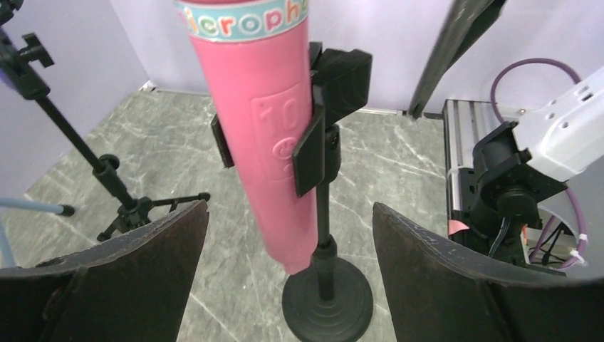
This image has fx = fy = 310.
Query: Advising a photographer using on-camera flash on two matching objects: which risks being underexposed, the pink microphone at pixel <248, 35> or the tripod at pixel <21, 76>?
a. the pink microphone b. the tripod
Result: b
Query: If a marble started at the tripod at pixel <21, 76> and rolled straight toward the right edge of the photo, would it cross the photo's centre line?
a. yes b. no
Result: a
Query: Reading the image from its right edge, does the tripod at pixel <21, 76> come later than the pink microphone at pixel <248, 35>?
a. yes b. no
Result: a
